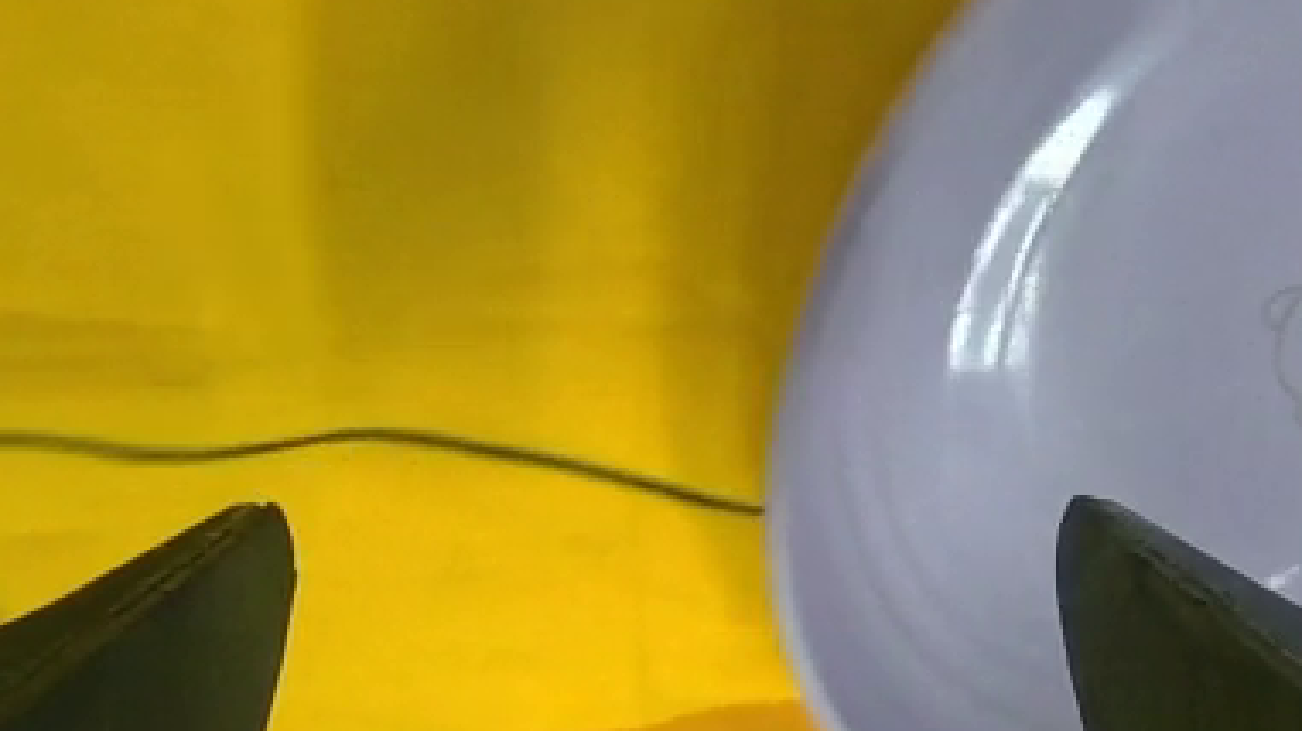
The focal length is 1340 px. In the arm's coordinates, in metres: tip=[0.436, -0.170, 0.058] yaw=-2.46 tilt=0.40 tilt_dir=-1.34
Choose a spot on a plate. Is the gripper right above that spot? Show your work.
Plate: at (1293, 220)
Spot straight below the gripper: (625, 380)
Error right in the picture ≈ 0.091 m
Error up in the picture ≈ 0.018 m
Picture right, in the arm's axes = (cos(yaw), sin(yaw)) = (cos(-2.46), sin(-2.46)) = (-0.777, -0.630)
Picture up, in the arm's axes = (-sin(yaw), cos(yaw)) = (0.630, -0.777)
Move = error right * picture right + error up * picture up = 0.091 * (-0.777, -0.630) + 0.018 * (0.630, -0.777) = (-0.059, -0.071) m
Target = tip + move = (0.436, -0.170) + (-0.059, -0.071) = (0.377, -0.241) m
Distance to move = sqrt((-0.059)^2 + (-0.071)^2) = 0.092 m
Lined up (within 0.02 m)? 0.092 >= 0.02, so no
